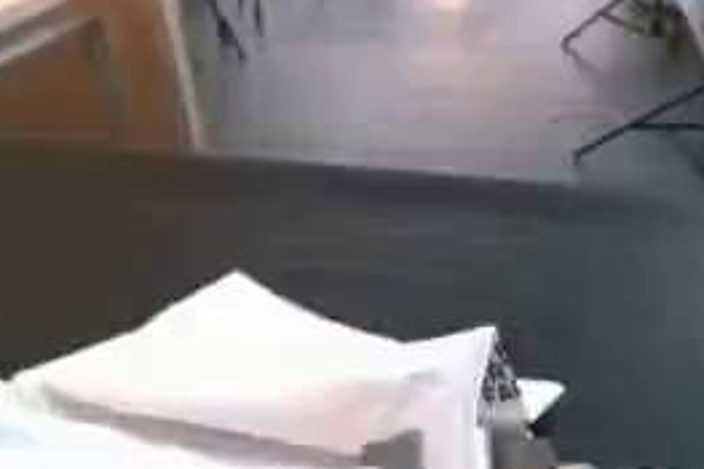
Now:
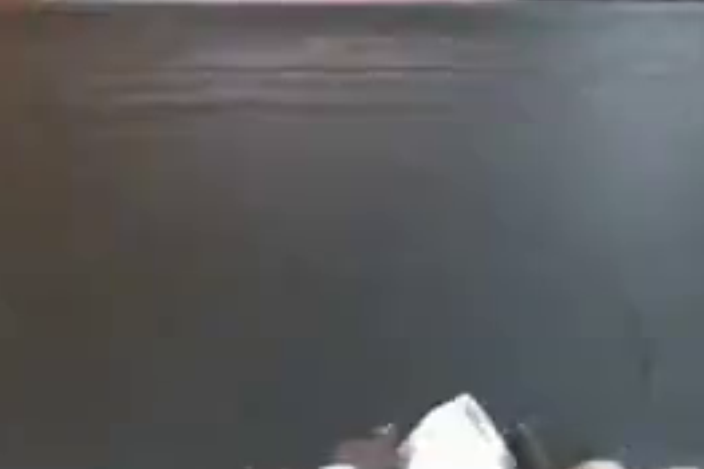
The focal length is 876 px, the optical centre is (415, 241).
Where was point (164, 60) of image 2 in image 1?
[293, 223]
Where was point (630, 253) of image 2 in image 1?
[702, 465]
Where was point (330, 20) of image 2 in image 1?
[444, 193]
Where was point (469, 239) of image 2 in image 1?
[553, 436]
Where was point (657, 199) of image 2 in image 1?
out of view
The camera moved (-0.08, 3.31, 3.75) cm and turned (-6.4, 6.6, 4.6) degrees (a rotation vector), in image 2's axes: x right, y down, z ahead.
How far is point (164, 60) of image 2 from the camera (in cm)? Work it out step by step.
Match in image 1: (293, 223)
Lens distortion: small
With the camera's turn undone = (293, 223) rotated by (6.4, -6.6, -4.6) degrees = (181, 137)
Shift in y = 137 - 60 = 77 px
Pixels from centre = 137 - 241 = -104 px
Depth = (focal length · move down - pixels from centre · move ahead) / shift = (876 · 3.31 - (-104) · 3.75) / 77 = (2899.56 - (-390)) / 77 = 3289.56 / 77 = 42.7 cm
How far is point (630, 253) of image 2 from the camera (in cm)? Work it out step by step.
Match in image 1: (702, 465)
Lens distortion: small
With the camera's turn undone = (702, 465) rotated by (6.4, -6.6, -4.6) degrees = (601, 340)
Shift in y = 340 - 253 = 87 px
Pixels from centre = 340 - 241 = 99 px
Depth = (focal length · move down - pixels from centre · move ahead) / shift = (876 · 3.31 - 99 · 3.75) / 87 = (2899.56 - 371.25) / 87 = 2528.31 / 87 = 29.1 cm
